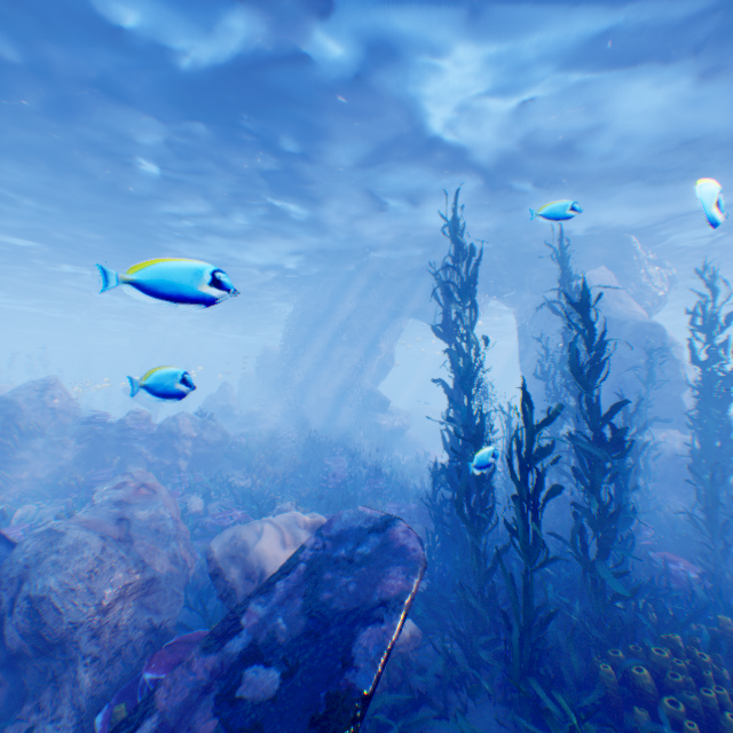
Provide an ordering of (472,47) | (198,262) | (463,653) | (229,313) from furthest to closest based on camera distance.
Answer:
(229,313), (472,47), (463,653), (198,262)

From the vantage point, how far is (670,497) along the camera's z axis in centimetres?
1212

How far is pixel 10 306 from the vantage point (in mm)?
39031

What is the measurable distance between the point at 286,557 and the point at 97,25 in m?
12.3

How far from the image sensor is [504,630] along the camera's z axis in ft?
18.6

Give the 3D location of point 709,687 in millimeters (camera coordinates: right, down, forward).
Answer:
(3795, 3554, 4055)

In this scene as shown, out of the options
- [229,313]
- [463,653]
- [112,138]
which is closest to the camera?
[463,653]

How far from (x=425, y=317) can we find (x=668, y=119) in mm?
16460

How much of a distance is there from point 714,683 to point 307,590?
16.1ft

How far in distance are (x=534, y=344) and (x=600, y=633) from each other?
1527 cm

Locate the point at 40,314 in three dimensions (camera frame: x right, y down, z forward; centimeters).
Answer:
(-3815, -610, 4291)

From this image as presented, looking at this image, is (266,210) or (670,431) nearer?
(670,431)

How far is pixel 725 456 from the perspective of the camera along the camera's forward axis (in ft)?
28.2

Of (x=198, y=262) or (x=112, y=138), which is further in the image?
(x=112, y=138)

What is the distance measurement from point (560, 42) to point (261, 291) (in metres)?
25.7

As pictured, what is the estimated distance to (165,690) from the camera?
3502mm

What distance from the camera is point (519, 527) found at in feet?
13.6

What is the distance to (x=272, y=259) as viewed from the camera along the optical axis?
23.2m

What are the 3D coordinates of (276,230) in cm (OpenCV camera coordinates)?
(-470, -709, 1914)

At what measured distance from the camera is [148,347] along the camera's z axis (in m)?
53.8

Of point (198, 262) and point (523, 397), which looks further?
point (523, 397)

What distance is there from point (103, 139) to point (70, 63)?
3118mm

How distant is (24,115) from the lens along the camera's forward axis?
37.7 ft
